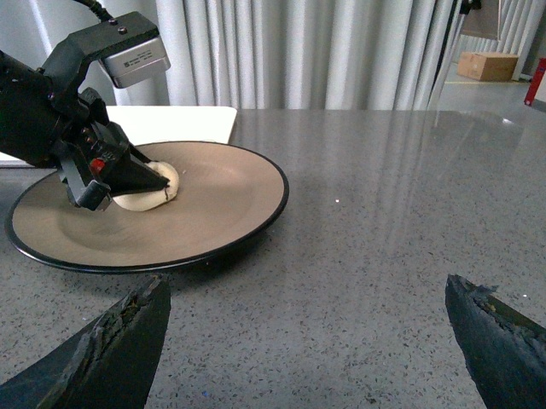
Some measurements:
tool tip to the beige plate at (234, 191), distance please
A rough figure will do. roughly 24 centimetres
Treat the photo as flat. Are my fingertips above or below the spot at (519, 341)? above
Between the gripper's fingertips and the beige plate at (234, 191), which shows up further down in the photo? the gripper's fingertips
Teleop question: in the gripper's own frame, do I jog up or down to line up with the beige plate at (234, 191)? down
